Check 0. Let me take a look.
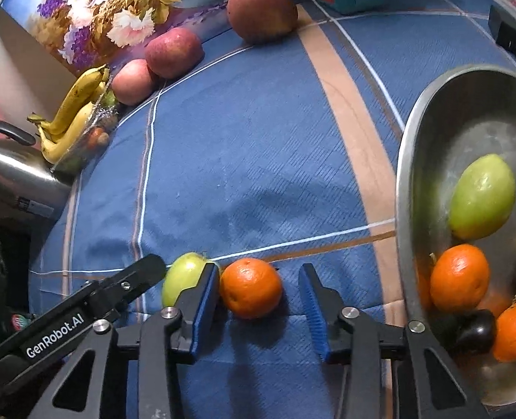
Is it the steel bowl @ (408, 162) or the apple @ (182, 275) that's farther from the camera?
Of the steel bowl @ (408, 162) and the apple @ (182, 275), the one sitting further away is the apple.

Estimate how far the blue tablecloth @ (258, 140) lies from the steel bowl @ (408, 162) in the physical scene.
Straight-line distance, the steel bowl @ (408, 162) to the blue tablecloth @ (258, 140): 11.2 cm.

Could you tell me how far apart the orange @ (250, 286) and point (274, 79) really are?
The actual distance between the orange @ (250, 286) and point (274, 79) is close to 17.3 cm.

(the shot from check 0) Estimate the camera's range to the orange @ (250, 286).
The camera sees the orange @ (250, 286) at a depth of 11.5 cm.

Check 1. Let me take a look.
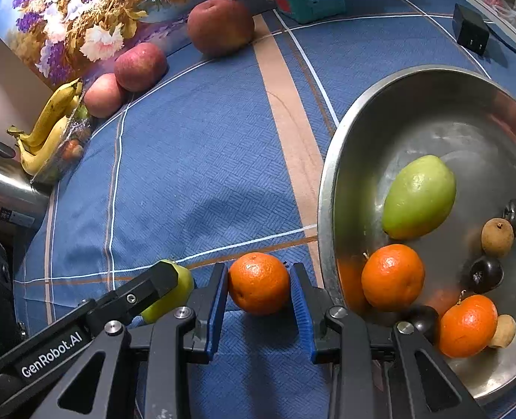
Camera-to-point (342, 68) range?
Looking through the camera, point (342, 68) is about 16.7 cm away.

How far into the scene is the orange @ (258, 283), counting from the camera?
From the viewpoint of this photo, the orange @ (258, 283) is 11.2 cm away.

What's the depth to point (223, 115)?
In camera coordinates, point (223, 115) has a depth of 19.5 cm.

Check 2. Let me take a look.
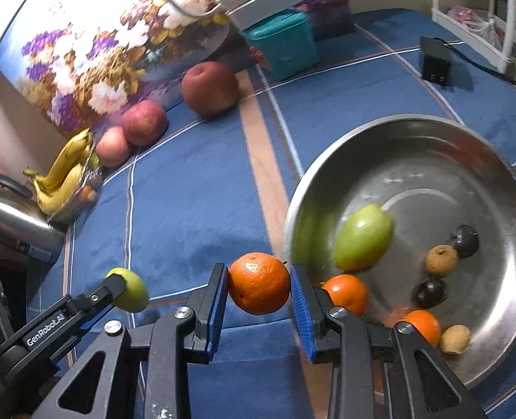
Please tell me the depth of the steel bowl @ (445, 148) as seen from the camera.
The steel bowl @ (445, 148) is at a depth of 15.5 cm.

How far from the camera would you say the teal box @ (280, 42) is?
The teal box @ (280, 42) appears at a camera distance of 22.9 cm.

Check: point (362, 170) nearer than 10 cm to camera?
No

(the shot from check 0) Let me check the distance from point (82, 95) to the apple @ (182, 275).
The 3D distance between point (82, 95) and the apple @ (182, 275) comes to 32.2 cm.

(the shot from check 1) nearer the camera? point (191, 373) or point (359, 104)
Looking at point (191, 373) and point (359, 104), what sits nearer the lens is point (359, 104).

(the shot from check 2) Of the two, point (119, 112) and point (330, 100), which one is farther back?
Of the pair point (119, 112) and point (330, 100), the one farther out is point (119, 112).

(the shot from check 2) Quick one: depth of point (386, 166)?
Point (386, 166) sits 18.4 cm from the camera.

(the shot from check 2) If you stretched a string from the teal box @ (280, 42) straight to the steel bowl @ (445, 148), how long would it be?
The teal box @ (280, 42) and the steel bowl @ (445, 148) sit about 22.1 cm from each other.

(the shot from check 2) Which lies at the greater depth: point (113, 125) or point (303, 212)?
Of point (113, 125) and point (303, 212), the camera is farther from point (113, 125).

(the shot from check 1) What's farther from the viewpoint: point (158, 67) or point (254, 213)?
Comparing point (254, 213) and point (158, 67), the more distant object is point (158, 67).

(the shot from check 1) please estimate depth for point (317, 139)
By my estimate, point (317, 139) is 15.8 cm from the camera.

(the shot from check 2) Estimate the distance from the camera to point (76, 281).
Point (76, 281) is at a depth of 30.2 cm.

